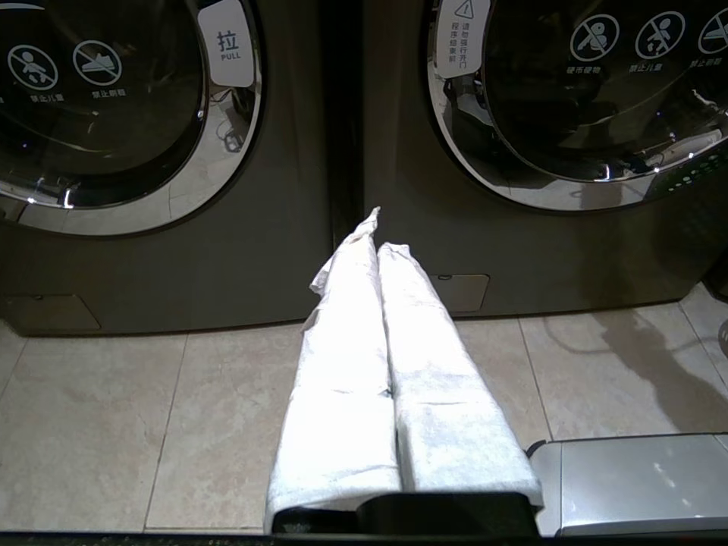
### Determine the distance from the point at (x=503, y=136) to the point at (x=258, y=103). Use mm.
Estimated: 331 mm.

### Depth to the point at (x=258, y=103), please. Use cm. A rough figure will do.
It's roughly 63 cm from the lens.

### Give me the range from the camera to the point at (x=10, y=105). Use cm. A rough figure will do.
Somewhere near 60 cm.

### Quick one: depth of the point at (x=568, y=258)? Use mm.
899 mm.

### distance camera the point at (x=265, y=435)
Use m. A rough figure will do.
The camera is 0.87 m from the point at (x=265, y=435).

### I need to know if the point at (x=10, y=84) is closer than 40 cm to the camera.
No.

